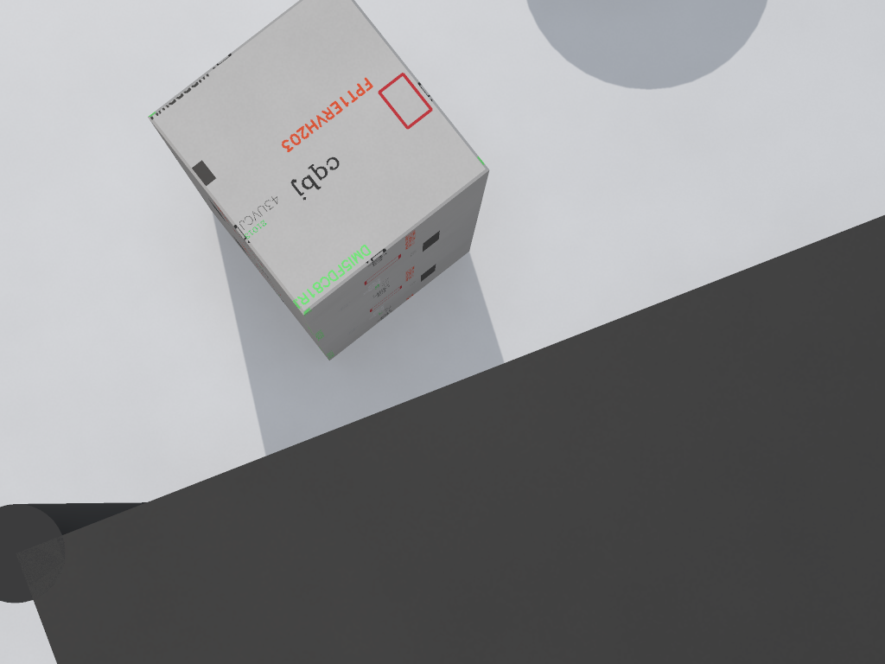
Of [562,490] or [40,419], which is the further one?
[40,419]

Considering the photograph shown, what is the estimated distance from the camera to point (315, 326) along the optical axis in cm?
61.9

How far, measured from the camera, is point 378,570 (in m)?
0.345

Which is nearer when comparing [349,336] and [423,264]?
[423,264]

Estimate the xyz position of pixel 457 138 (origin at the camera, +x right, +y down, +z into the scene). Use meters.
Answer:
(0.004, -0.053, 0.576)

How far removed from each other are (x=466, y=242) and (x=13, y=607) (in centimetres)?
21.1

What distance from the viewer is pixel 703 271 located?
2.514 feet

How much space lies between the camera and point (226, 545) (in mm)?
344

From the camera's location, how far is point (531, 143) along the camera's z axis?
76.9 centimetres

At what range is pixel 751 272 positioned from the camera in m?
0.350

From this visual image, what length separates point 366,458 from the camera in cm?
34.6

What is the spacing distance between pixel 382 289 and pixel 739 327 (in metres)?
0.321

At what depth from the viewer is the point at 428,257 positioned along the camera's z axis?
0.675 metres

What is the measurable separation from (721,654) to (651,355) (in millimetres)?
51

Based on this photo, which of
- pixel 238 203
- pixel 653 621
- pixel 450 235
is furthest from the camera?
pixel 450 235

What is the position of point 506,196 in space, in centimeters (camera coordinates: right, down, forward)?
(2.4, -5.0, 76.7)

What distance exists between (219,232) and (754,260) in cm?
19.7
